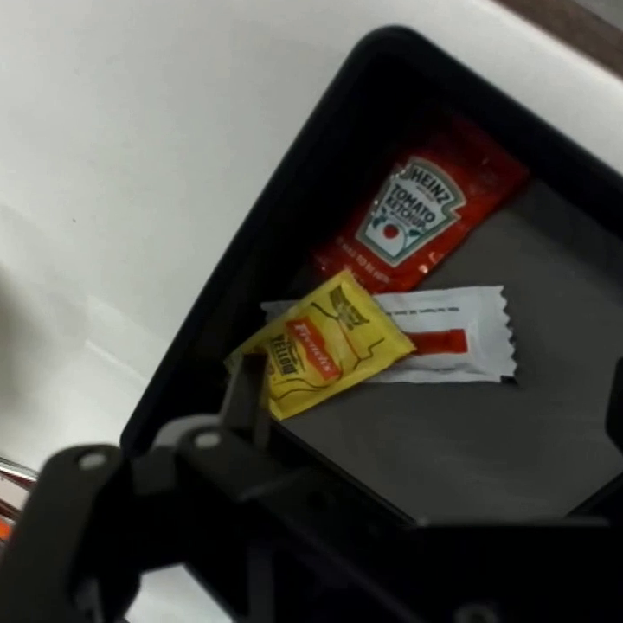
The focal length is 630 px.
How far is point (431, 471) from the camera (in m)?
0.253
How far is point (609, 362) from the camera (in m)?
0.215
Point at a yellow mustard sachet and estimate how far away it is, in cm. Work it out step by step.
Pixel: (334, 340)
Endpoints: (287, 310), (345, 389)
Size in pixels = √((345 − 287)² + (389 − 310)²) = 98 px
Real size ≈ 3.6 cm
Distance from the camera = focal length × real size / size in pixels = 630 × 3.6 / 98 = 23.1 cm
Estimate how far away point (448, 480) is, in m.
0.253
